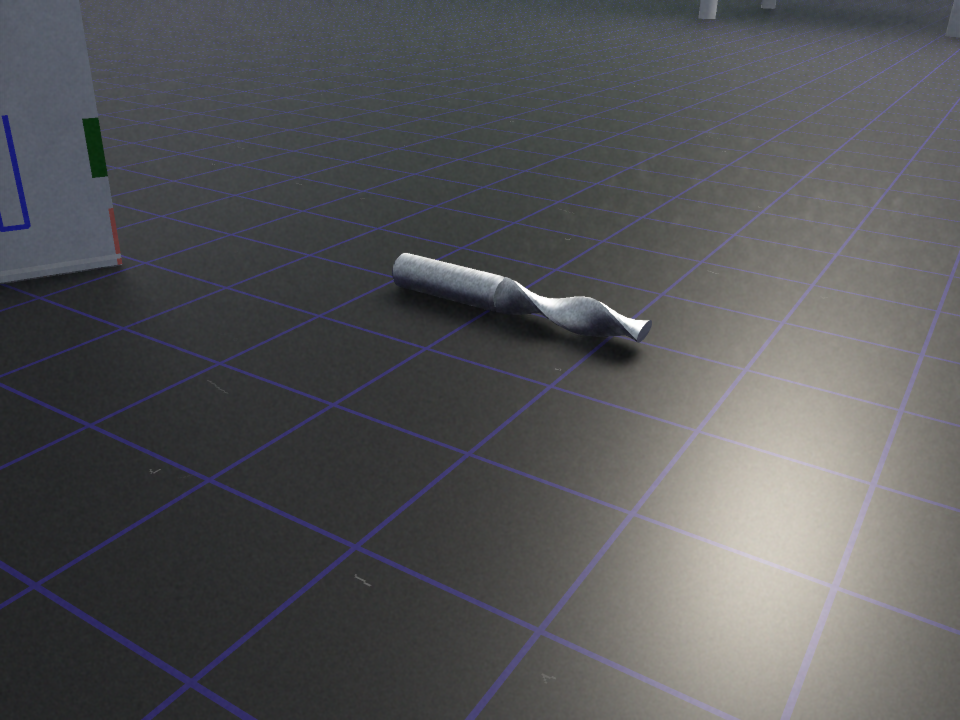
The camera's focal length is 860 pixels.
How far from the camera would you say the spot at (111, 497) is?
Answer: 0.18 m
Can you tell how far the spot at (98, 107) is from the camera?
Answer: 0.58 m
How far away does the spot at (489, 187) sit from the point where this was shot?
Answer: 0.42 m
What's the z-distance of the spot at (29, 196) from the camera?
Answer: 0.29 m
For this image, is the spot at (85, 184) less than 0.1 m away from the camera? Yes or no?
Answer: No
Where along the depth axis is the spot at (172, 290), counting from the camera?
Answer: 0.29 m
Find the distance between the spot at (831, 334) and the camera.
Answer: 0.27 m
